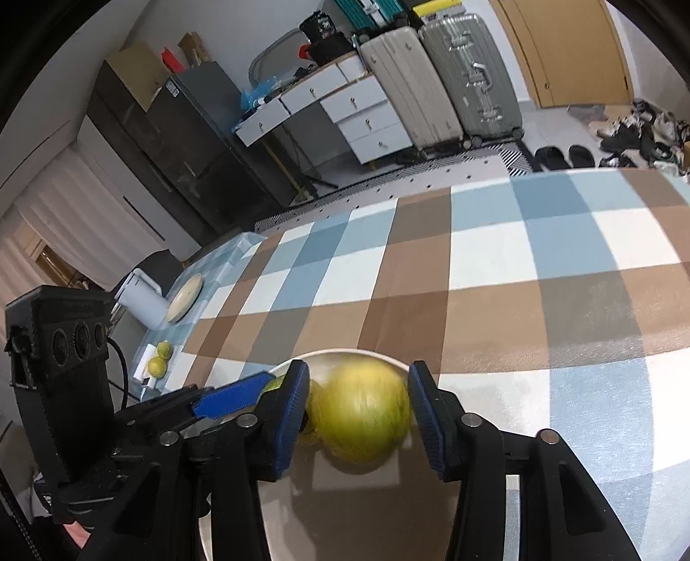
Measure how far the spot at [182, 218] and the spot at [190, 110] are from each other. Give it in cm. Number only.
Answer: 131.8
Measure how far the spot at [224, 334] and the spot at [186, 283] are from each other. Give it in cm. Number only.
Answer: 71.3
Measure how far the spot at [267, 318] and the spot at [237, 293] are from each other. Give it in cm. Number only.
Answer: 11.7
